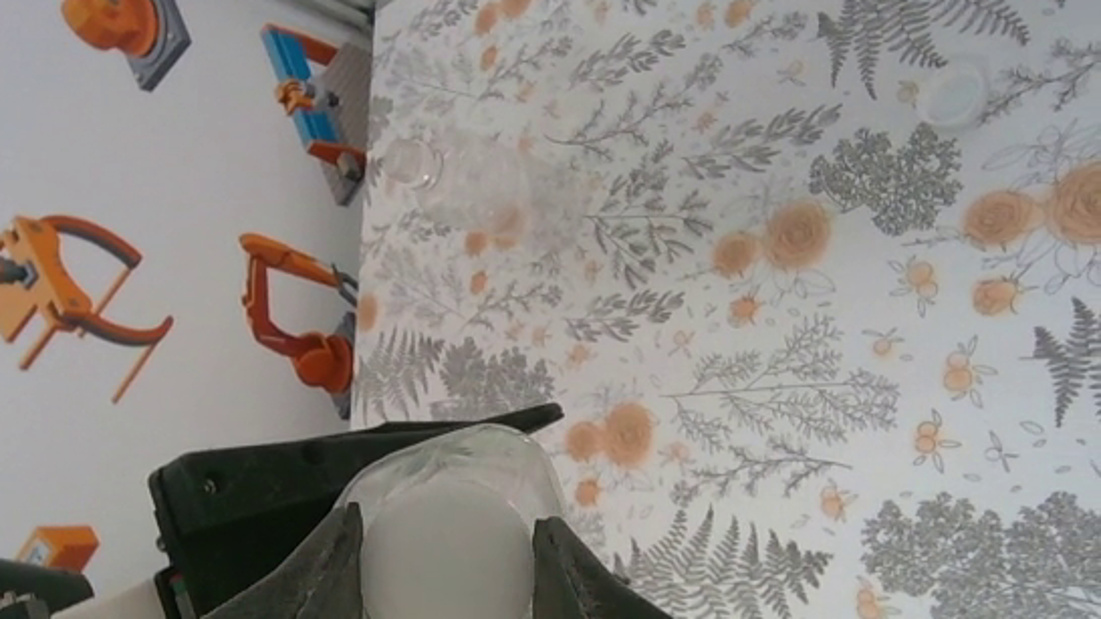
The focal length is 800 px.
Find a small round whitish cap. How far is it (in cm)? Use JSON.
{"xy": [954, 91], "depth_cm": 41.7}
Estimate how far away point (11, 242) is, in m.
0.695
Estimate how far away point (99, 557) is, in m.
0.749
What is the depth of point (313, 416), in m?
0.900
